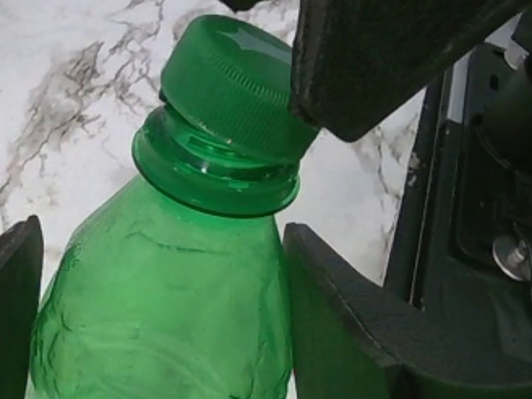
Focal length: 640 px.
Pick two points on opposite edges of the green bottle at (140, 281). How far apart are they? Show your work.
Physical size ≈ 4.7 cm
Opposite edges: (59, 270), (287, 302)
Size in the image = √((287 − 59)² + (302 − 270)²) = 230 px
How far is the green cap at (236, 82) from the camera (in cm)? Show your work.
Physical size ≈ 2.8 cm
Opposite edges: (176, 45), (317, 132)
Size in the image = √((317 − 176)² + (132 − 45)²) = 166 px
Distance from the camera = focal length × physical size / size in the image = 640 × 2.8 / 166 = 10.8 cm
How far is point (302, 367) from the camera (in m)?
0.121
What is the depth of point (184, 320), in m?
0.118
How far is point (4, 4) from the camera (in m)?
0.413
